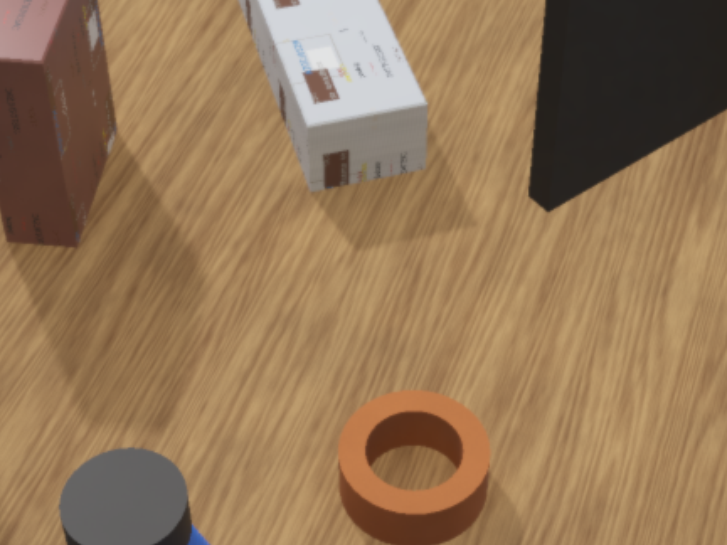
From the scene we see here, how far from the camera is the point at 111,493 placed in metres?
0.387

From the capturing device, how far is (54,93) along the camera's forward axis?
1.869ft

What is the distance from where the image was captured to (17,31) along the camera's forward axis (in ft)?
1.848

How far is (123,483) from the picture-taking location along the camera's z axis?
38.9 cm

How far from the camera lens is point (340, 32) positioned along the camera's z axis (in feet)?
2.135

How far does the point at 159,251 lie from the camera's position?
618 mm

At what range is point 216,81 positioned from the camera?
0.686 m
